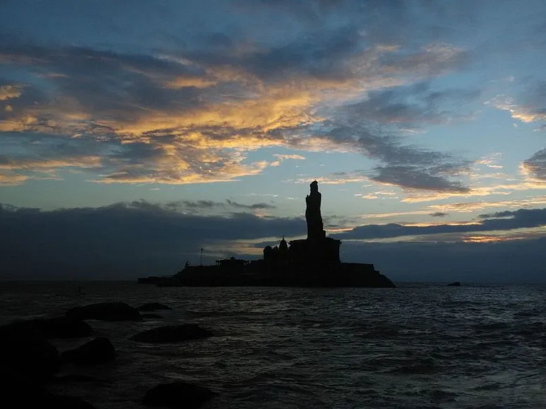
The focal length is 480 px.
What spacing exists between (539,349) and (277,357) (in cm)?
1690

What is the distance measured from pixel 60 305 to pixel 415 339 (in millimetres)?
60010

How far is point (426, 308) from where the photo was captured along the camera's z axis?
72.2 metres

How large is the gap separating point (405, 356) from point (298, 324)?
1923 centimetres

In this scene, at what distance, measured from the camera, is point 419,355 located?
2722 cm

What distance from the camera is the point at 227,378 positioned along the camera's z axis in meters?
21.1

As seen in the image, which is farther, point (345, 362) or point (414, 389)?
point (345, 362)

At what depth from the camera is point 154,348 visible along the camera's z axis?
2956 cm

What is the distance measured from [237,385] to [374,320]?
3223 centimetres

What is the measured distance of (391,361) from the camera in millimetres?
25308

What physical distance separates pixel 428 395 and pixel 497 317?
4147 centimetres

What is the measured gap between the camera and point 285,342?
32431mm

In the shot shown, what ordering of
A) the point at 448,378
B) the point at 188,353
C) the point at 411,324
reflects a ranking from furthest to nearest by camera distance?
the point at 411,324 → the point at 188,353 → the point at 448,378

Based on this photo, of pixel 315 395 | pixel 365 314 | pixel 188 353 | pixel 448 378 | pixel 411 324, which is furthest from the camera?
pixel 365 314

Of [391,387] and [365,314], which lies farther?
[365,314]

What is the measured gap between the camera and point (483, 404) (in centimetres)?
1711

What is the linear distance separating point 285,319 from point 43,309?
35596mm

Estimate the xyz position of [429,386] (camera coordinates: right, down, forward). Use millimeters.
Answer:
(6466, 7578, 19809)

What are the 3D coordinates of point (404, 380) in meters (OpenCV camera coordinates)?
(5.74, 7.72, 20.82)

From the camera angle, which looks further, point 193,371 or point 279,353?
point 279,353

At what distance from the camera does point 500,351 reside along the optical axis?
29.3 metres

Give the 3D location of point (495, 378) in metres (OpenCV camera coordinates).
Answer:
(10.13, 7.93, 21.74)

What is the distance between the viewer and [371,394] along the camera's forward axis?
18.3 m
